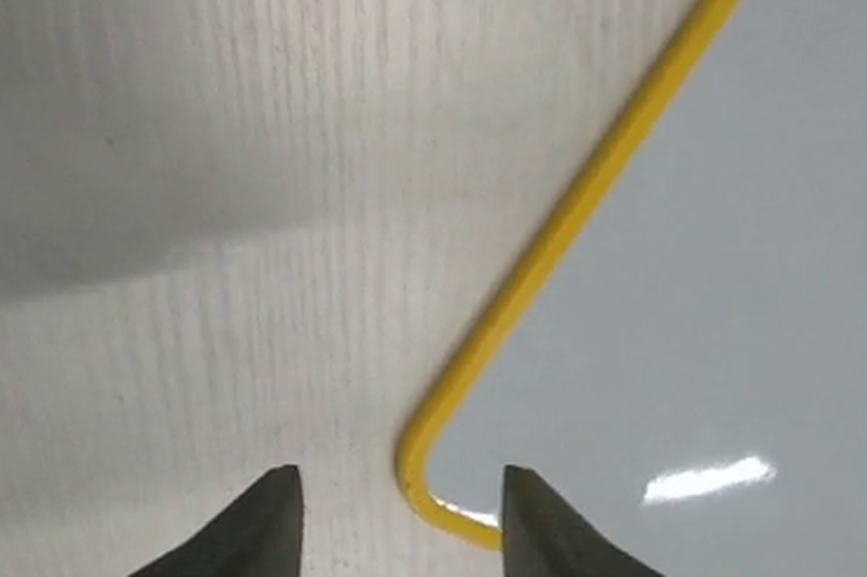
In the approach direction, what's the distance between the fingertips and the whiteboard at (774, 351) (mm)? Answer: 83
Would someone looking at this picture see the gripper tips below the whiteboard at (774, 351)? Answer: yes
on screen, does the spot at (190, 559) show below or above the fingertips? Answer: below
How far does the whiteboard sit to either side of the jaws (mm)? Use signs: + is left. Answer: -101
